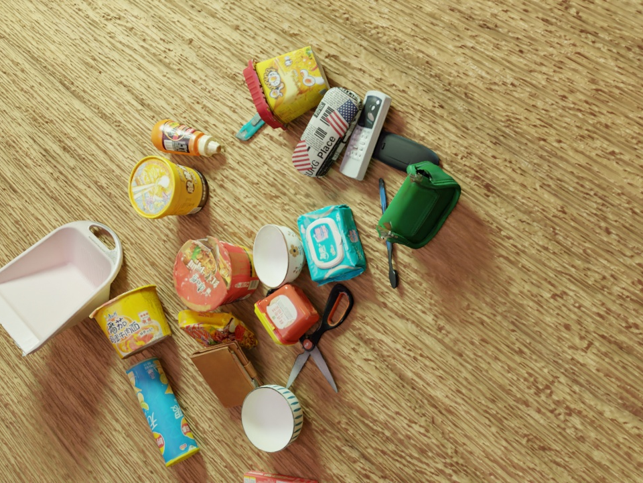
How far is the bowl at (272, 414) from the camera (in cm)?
110.9
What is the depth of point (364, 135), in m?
1.028
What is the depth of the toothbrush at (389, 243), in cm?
103.5
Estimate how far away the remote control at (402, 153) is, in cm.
101.7
